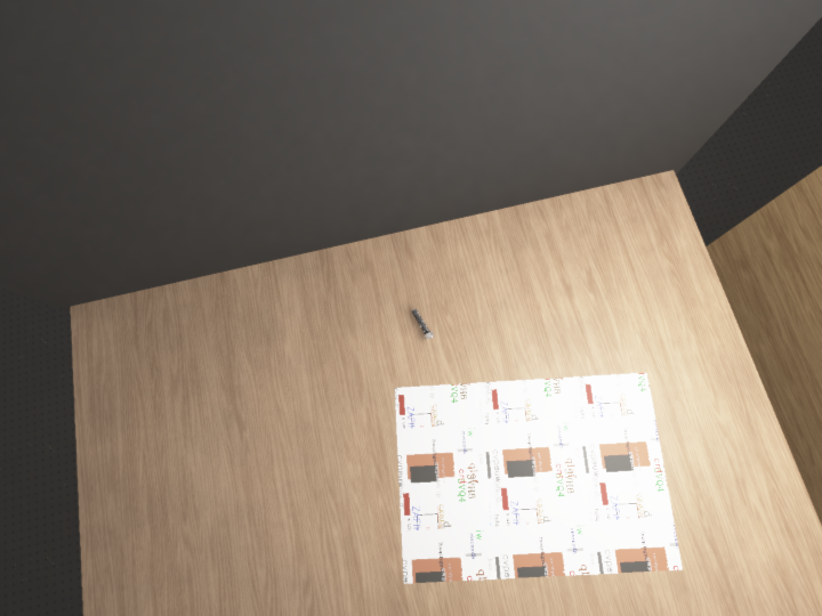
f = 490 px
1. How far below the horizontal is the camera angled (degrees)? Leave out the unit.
75
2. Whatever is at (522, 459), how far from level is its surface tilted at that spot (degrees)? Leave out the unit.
0
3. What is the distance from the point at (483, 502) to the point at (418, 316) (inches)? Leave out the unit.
9
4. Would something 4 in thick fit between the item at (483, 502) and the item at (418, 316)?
no
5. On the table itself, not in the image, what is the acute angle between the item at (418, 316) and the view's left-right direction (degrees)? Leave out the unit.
60
